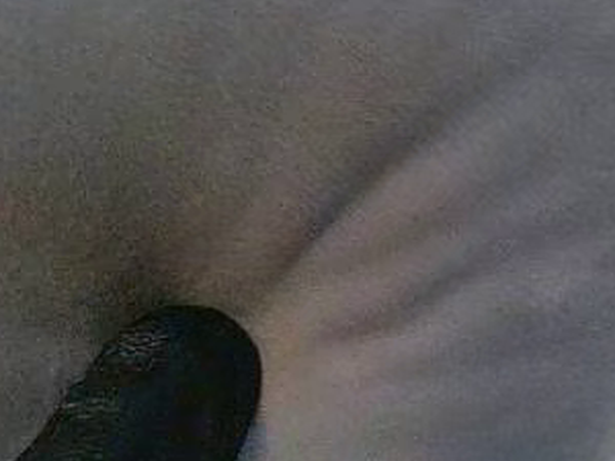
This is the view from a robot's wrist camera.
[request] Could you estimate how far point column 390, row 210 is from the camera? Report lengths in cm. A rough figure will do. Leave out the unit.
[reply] 10
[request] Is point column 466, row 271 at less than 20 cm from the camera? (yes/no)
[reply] yes
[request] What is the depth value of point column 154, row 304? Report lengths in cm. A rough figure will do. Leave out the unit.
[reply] 10
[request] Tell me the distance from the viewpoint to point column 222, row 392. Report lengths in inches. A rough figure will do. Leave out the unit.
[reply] 3
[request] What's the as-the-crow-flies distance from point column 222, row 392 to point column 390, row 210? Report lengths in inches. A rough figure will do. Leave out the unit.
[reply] 1
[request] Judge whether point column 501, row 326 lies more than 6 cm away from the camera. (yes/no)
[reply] yes
